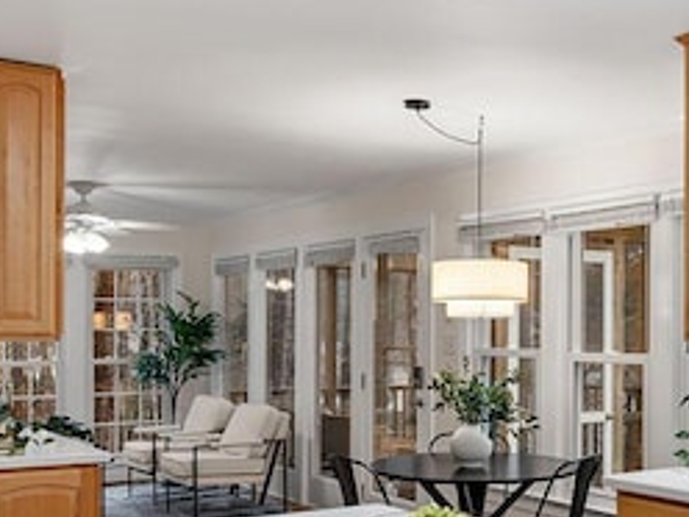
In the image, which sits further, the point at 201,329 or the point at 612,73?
the point at 201,329

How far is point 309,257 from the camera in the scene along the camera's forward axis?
26.4 feet

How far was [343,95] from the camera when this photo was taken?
470cm

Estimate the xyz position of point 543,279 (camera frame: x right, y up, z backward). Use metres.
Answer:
(1.09, -0.11, -5.77)

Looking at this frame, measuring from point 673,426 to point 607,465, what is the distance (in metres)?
0.61

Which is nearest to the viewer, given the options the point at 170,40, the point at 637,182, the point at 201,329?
the point at 170,40

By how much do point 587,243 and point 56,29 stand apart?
2.92 m

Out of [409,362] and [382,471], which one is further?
[409,362]

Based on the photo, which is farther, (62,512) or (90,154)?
(90,154)

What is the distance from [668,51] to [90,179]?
14.4ft

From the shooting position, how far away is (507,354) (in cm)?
604

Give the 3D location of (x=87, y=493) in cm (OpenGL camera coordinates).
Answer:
(-100, -93, -424)

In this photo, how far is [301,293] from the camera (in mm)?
8119

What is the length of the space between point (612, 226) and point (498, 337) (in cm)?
118

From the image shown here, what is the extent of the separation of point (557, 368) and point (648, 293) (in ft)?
2.53

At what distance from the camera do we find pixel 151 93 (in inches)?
189

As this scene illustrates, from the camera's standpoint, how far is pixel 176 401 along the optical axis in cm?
966

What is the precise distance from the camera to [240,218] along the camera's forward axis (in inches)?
361

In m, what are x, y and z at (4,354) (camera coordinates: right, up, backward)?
(-2.67, -0.78, -8.78)

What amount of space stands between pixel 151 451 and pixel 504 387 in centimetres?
400

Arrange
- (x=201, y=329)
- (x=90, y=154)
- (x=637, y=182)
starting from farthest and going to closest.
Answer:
(x=201, y=329) → (x=90, y=154) → (x=637, y=182)

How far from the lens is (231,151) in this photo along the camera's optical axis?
20.2 ft

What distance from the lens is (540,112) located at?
4878mm
